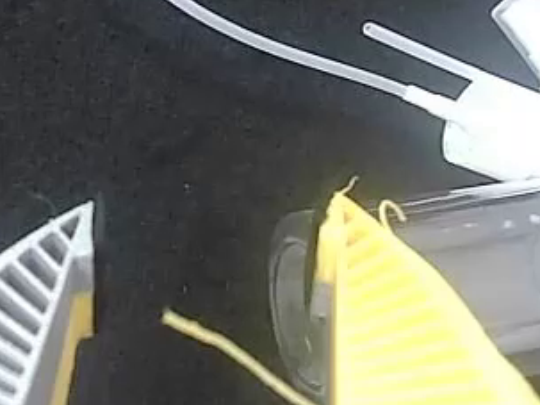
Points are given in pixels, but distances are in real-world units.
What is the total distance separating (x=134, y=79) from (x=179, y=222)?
0.038 m

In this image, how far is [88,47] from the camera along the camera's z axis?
19.8 cm

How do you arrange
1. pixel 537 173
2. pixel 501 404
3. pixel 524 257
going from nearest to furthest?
pixel 501 404 → pixel 524 257 → pixel 537 173

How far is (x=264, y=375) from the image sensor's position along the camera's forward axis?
0.606ft

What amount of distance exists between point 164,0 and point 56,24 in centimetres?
2.9

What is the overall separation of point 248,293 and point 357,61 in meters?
0.070

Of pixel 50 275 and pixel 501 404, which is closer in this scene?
pixel 501 404

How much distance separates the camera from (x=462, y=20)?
0.232 m

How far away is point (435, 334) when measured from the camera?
10.9cm

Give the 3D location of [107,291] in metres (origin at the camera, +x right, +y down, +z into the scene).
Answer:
(-0.036, 0.020, 0.182)

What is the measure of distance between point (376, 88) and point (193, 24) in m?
0.052

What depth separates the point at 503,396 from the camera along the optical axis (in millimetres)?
96

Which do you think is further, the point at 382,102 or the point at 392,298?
the point at 382,102

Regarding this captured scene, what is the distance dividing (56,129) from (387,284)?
0.331 ft

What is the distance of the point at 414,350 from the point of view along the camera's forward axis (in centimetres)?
10.7

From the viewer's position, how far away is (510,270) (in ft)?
0.600

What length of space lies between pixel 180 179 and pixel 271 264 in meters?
0.030

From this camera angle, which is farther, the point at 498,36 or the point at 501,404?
the point at 498,36

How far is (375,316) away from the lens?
11.5cm

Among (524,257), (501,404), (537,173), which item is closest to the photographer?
(501,404)

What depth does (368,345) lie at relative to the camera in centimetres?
10.9

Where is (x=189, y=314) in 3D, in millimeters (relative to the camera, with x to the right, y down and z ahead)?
(-18, 25, 186)

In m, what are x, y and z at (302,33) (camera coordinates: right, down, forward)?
(0.009, -0.045, 0.216)
